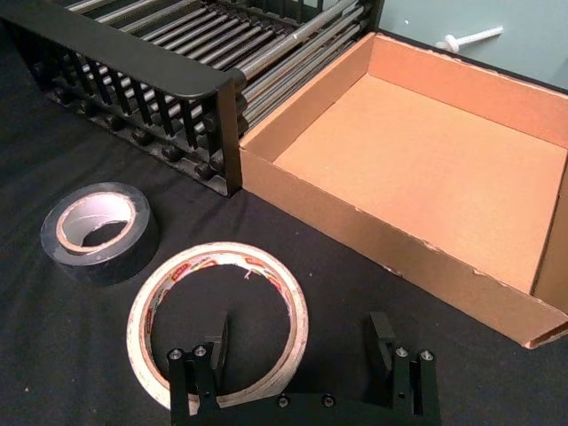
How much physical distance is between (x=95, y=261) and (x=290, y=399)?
12.6 cm

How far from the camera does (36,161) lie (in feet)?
0.850

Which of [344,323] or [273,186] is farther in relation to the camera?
[273,186]

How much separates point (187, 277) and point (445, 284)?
0.476ft

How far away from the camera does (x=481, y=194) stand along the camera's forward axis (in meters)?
0.252

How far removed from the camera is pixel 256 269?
8.17 inches

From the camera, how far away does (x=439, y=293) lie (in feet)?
0.645

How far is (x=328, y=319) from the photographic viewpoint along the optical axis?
0.191 metres

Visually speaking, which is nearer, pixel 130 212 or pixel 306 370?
pixel 306 370

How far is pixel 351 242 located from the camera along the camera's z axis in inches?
8.43

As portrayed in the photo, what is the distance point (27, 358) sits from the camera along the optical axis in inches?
6.81

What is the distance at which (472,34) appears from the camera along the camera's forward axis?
0.374 meters

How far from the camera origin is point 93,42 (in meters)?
0.199

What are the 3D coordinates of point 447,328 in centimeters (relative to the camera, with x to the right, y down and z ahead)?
(8.8, 6.0, 18.9)

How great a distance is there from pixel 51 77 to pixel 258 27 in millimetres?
211

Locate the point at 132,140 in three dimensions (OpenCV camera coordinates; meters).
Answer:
(-0.119, -0.060, 0.270)

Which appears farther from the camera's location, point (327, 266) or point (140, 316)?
point (327, 266)

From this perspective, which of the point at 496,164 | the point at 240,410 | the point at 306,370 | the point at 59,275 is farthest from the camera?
the point at 496,164

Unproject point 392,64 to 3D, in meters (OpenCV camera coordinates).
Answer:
(0.102, -0.148, 0.333)

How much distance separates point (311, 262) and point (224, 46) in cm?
26.4

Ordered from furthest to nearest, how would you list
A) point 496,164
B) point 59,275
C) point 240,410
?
point 496,164, point 59,275, point 240,410

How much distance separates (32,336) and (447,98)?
360mm

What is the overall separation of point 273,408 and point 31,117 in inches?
12.33
